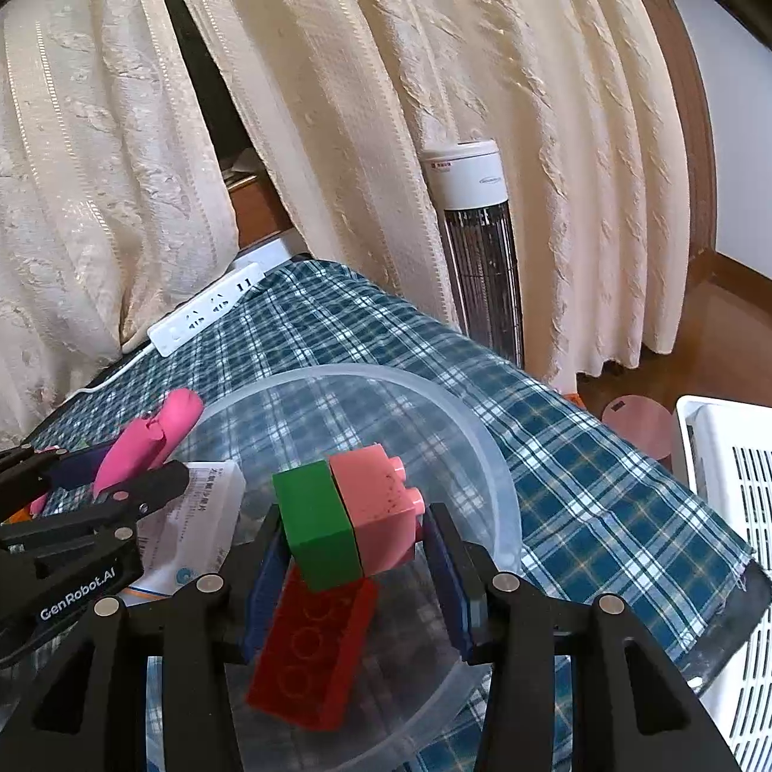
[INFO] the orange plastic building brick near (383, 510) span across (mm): 23
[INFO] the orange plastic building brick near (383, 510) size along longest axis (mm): 41
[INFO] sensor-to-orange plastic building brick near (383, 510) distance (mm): 104
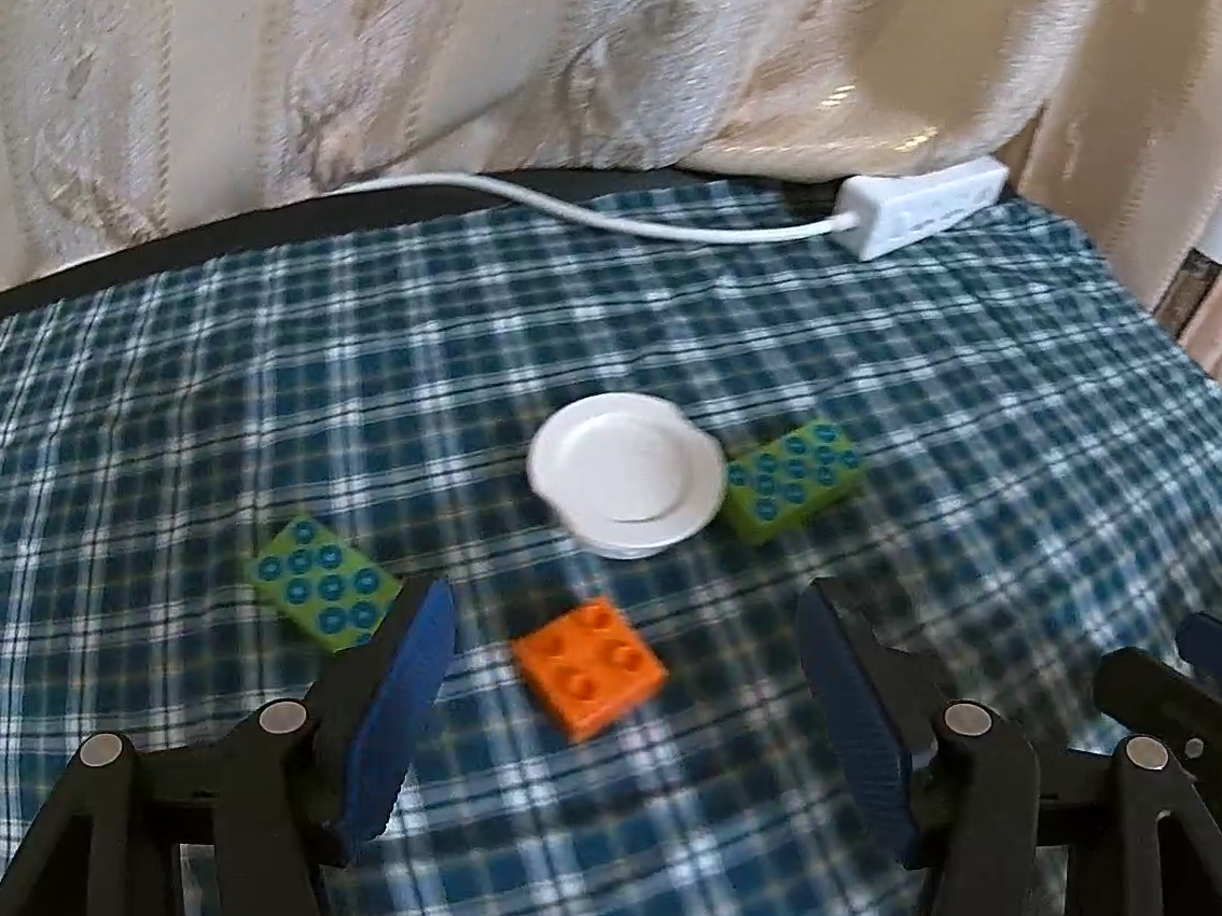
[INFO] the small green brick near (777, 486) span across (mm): 31
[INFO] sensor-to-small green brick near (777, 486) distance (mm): 235
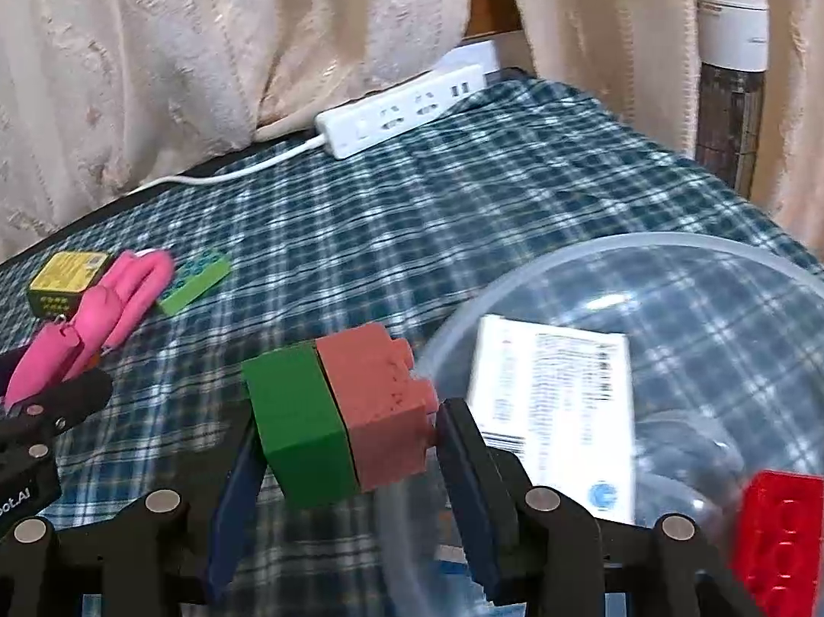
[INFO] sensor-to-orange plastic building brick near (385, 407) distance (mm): 104
